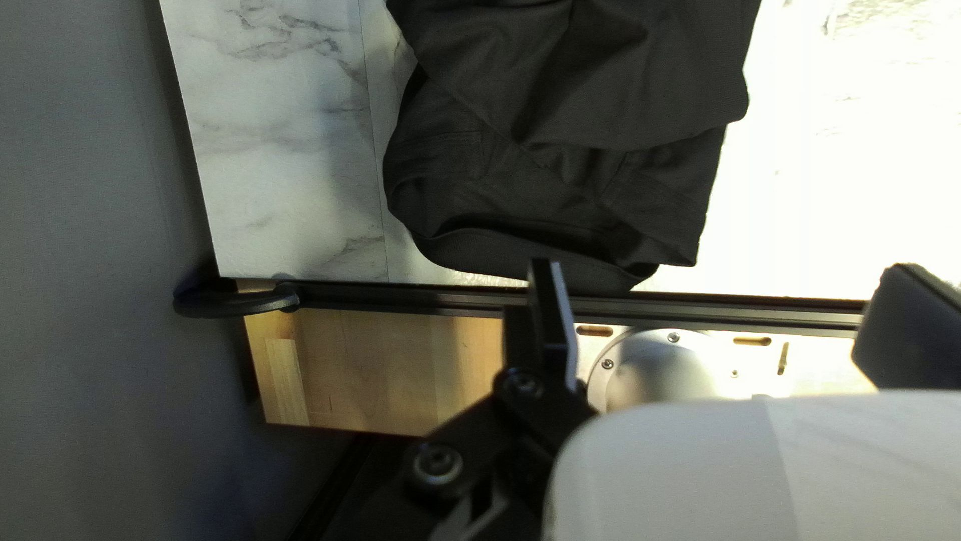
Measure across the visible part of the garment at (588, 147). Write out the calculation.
Real size: about 21.4 cm
Opposite edges: (388, 147), (720, 147)
Apparent size = 720 - 388 = 332 px
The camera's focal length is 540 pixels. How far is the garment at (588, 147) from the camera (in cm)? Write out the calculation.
Distance = focal length * real size / apparent size = 540 * 21.4 / 332 = 34.8 cm
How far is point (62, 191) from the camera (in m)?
0.370
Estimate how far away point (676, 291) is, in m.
0.414
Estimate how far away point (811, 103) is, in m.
0.352
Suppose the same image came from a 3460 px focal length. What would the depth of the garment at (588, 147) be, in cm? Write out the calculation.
Distance = focal length * real size / apparent size = 3460 * 21.4 / 332 = 223.0 cm
